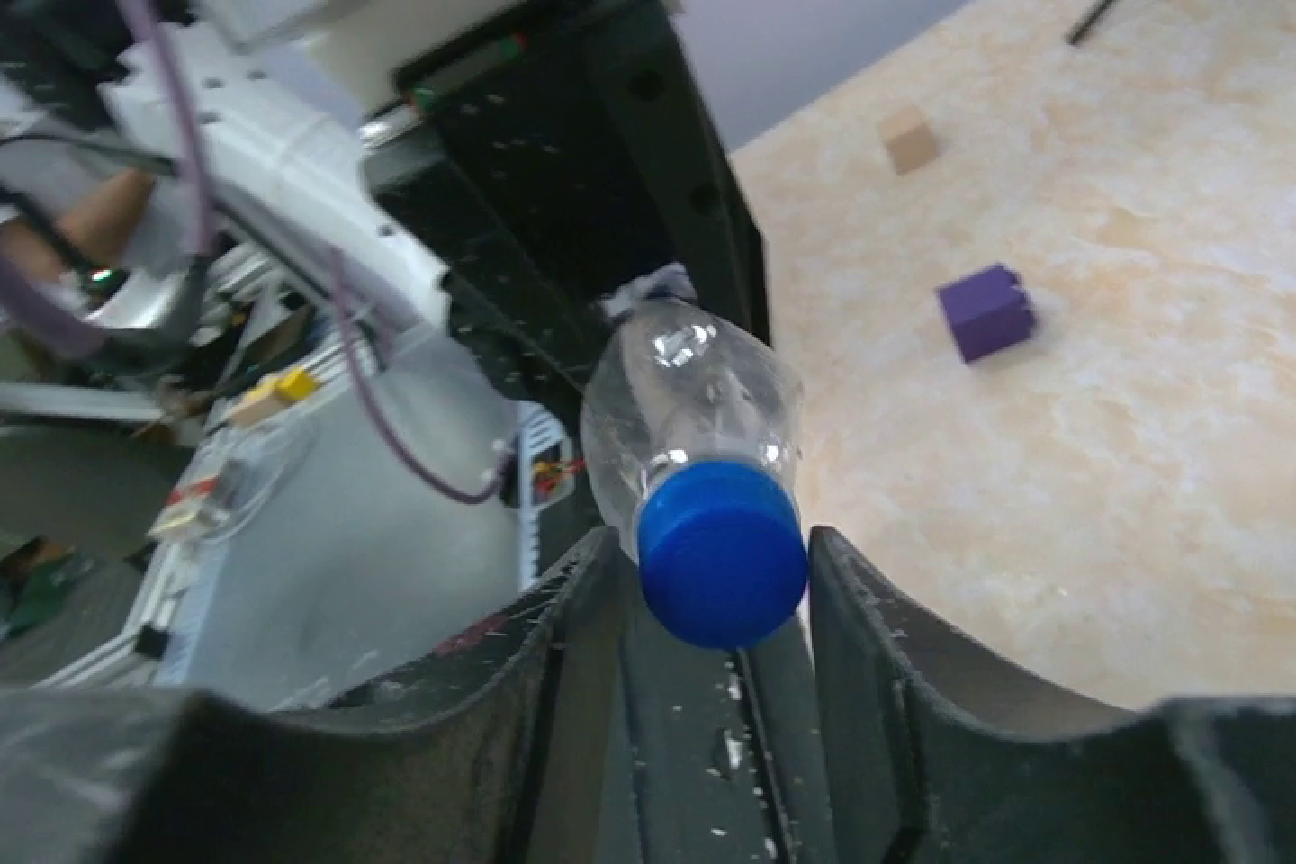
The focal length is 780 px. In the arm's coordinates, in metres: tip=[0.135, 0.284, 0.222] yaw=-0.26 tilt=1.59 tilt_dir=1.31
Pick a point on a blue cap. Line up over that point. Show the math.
Blue cap: at (717, 531)
Going straight down, the gripper lands at: (715, 544)
Gap right in the picture ≈ 0.009 m
Gap up in the picture ≈ -0.009 m
Picture right, in the arm's axes = (cos(yaw), sin(yaw)) = (cos(-0.26), sin(-0.26)) = (0.966, -0.257)
Picture up, in the arm's axes = (-sin(yaw), cos(yaw)) = (0.257, 0.966)
Move = gap right × picture right + gap up × picture up = 0.009 × (0.966, -0.257) + (-0.009) × (0.257, 0.966) = (0.006, -0.011) m
Goal = tip + move = (0.135, 0.284) + (0.006, -0.011) = (0.141, 0.273) m
Distance to move = √(0.006² + (-0.011)²) = 0.013 m
Lined up before moving (within 0.02 m)? 0.013 < 0.02, so yes
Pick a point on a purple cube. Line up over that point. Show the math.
Purple cube: at (987, 314)
Going straight down, the gripper lands at: (715, 544)
Gap right in the picture ≈ 0.056 m
Gap up in the picture ≈ 0.228 m
Picture right, in the arm's axes = (cos(yaw), sin(yaw)) = (cos(-0.26), sin(-0.26)) = (0.966, -0.257)
Picture up, in the arm's axes = (-sin(yaw), cos(yaw)) = (0.257, 0.966)
Move = gap right × picture right + gap up × picture up = 0.056 × (0.966, -0.257) + 0.228 × (0.257, 0.966) = (0.113, 0.206) m
Goal = tip + move = (0.135, 0.284) + (0.113, 0.206) = (0.248, 0.490) m
Distance to move = √(0.113² + 0.206²) = 0.235 m
Lined up before moving (within 0.02 m)? 0.235 ≥ 0.02, so no
